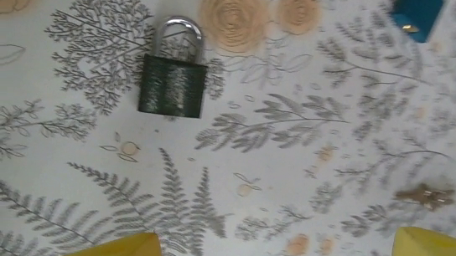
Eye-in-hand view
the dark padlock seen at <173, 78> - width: 3 cm
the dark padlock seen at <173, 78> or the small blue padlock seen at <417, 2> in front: the dark padlock
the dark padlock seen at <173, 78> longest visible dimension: 5 cm
